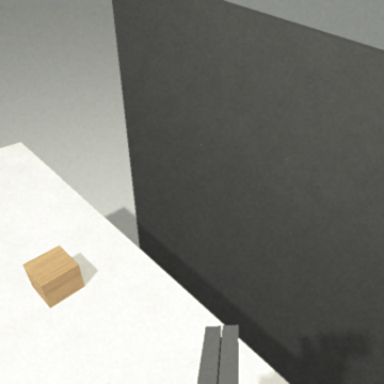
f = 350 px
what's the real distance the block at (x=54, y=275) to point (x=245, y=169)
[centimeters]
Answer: 40.5 cm
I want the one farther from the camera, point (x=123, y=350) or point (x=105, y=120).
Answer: point (x=105, y=120)
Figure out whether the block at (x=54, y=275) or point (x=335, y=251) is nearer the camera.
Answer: the block at (x=54, y=275)
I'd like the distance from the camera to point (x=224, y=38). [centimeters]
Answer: 62.6 cm
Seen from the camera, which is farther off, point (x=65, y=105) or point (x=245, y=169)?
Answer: point (x=65, y=105)
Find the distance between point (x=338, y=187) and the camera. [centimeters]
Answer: 56.7 cm
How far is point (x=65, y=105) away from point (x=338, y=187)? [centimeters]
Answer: 224.7 cm
